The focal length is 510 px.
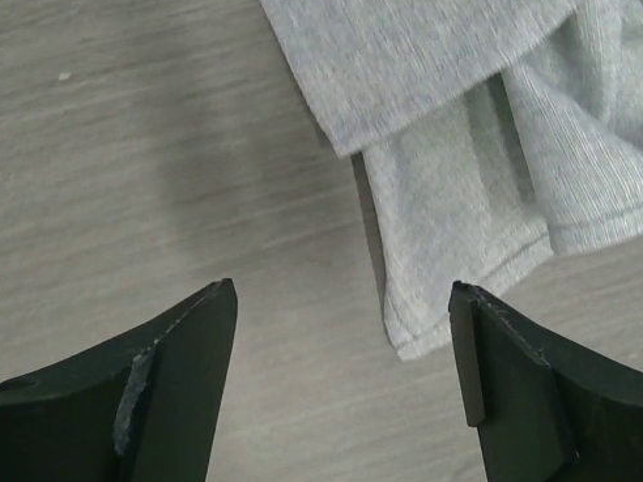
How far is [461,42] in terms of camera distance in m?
0.177

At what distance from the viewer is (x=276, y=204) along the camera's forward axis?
0.220 meters

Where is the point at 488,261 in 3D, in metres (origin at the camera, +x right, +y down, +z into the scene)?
(0.077, 0.010, 0.230)

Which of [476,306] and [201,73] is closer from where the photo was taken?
[476,306]

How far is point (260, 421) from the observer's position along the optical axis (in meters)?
0.243

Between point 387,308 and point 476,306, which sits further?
point 387,308

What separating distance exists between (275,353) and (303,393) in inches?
0.98

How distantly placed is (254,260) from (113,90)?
0.088 meters

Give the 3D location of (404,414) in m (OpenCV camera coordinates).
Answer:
(0.041, 0.084, 0.247)

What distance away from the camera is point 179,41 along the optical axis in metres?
0.202

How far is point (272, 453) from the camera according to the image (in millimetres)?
248

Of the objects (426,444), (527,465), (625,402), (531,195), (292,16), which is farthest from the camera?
(426,444)

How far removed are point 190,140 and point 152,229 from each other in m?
0.041

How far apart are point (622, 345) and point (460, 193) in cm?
11.7

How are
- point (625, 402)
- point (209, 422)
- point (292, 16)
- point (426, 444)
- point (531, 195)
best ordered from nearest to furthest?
point (625, 402) → point (209, 422) → point (292, 16) → point (531, 195) → point (426, 444)

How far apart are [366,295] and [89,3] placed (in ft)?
0.532

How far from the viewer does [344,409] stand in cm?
24.4

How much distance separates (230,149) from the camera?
0.213 m

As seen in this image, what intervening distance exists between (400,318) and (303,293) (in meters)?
0.045

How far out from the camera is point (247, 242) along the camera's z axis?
223mm

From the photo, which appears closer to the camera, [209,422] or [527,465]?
[527,465]

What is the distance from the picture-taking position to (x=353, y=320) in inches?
9.22

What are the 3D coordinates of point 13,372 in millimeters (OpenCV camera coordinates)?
(-134, 58, 231)
